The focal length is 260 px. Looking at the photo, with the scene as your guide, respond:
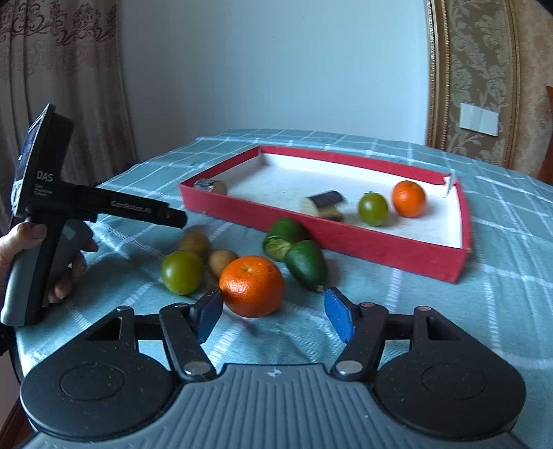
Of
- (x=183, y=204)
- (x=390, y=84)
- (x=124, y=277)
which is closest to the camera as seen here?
(x=124, y=277)

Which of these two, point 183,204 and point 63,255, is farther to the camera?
point 183,204

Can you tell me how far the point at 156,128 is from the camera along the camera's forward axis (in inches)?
40.37

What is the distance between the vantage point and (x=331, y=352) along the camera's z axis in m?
0.144

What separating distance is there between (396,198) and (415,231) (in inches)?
1.73

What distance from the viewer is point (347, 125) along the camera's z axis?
33.72 inches

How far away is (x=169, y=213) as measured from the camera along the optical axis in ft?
0.720

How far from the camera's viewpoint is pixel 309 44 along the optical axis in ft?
2.388

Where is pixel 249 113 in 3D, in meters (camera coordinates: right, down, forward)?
(-0.096, -0.446, 0.919)

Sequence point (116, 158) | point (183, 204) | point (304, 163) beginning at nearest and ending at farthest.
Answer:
point (183, 204)
point (304, 163)
point (116, 158)

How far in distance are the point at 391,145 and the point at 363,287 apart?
1.657 ft

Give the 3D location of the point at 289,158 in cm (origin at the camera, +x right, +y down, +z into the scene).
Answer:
(2.6, -11.7, 41.4)

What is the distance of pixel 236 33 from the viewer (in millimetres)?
755

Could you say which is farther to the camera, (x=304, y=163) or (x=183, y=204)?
(x=304, y=163)

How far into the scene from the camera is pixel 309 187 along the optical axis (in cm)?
34.9

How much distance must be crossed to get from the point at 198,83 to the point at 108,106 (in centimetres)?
44.1

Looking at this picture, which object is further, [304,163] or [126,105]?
[126,105]

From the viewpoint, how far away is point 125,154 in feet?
3.455

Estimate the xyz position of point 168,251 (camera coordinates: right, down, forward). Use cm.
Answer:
(-10.7, 2.1, 24.5)

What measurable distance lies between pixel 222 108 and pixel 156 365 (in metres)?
1.031

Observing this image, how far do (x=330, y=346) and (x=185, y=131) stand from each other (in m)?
1.082

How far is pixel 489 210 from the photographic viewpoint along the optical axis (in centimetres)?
28.2

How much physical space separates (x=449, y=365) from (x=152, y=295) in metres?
0.203
